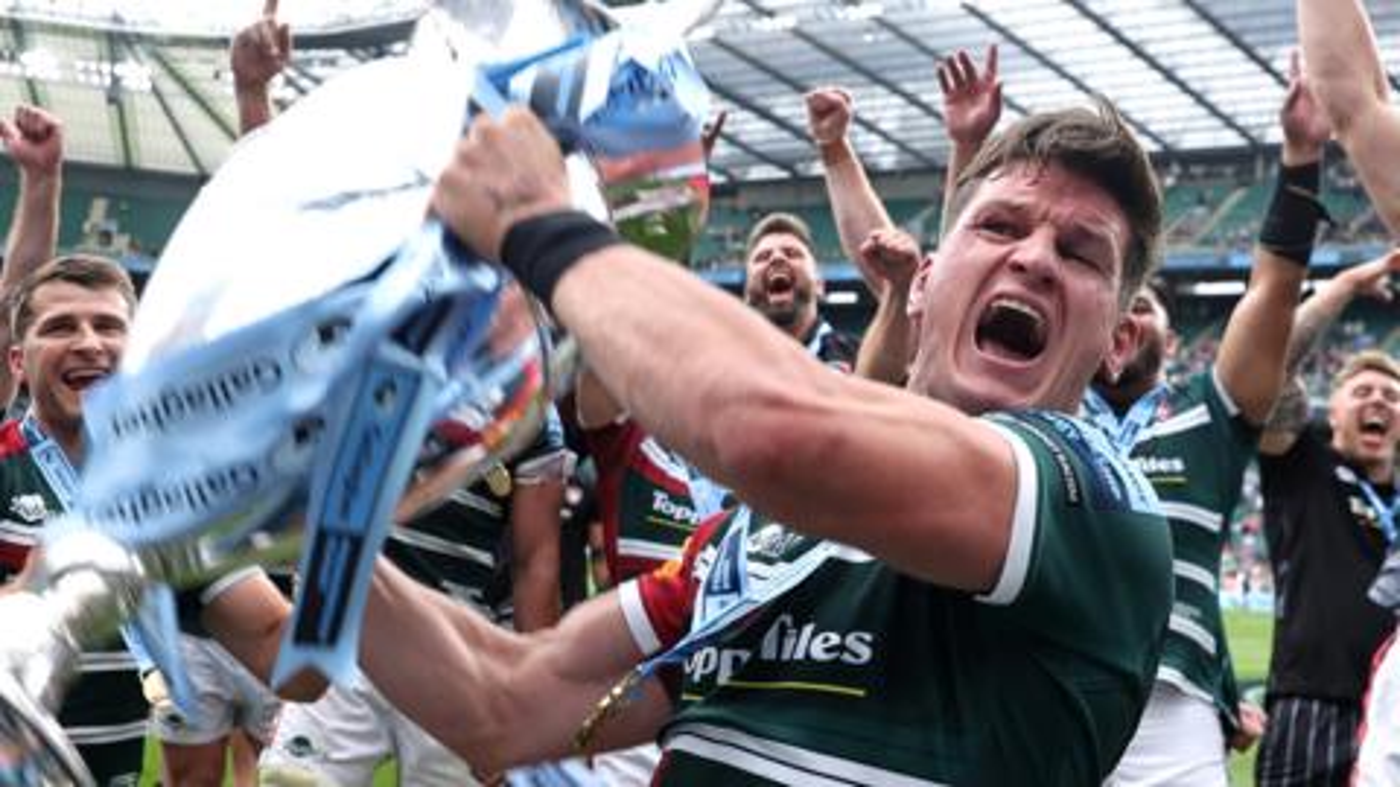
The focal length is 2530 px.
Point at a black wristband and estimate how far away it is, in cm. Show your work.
Pixel: (552, 249)
Opposite edges: (508, 269), (602, 222)
Size in pixels = √((602 − 508)² + (269 − 222)²) = 105 px
Real size ≈ 7.8 cm
Depth = focal length × real size / size in pixels = 2530 × 7.8 / 105 = 187.9 cm
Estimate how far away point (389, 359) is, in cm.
180.5
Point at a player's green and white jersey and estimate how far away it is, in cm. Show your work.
Pixel: (1200, 523)
Opposite edges: (1197, 374), (1200, 698)
Size in pixels = √((1200 − 1197)² + (698 − 374)²) = 324 px
Real size ≈ 55.2 cm
Depth = focal length × real size / size in pixels = 2530 × 55.2 / 324 = 431.0 cm
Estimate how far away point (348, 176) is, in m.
1.86
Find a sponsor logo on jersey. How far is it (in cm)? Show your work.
Pixel: (783, 651)
Opposite edges: (686, 663), (873, 639)
Size in pixels = √((873 − 686)² + (663 − 639)²) = 189 px
Real size ≈ 16.8 cm
Depth = focal length × real size / size in pixels = 2530 × 16.8 / 189 = 224.9 cm
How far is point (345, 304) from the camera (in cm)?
180.6
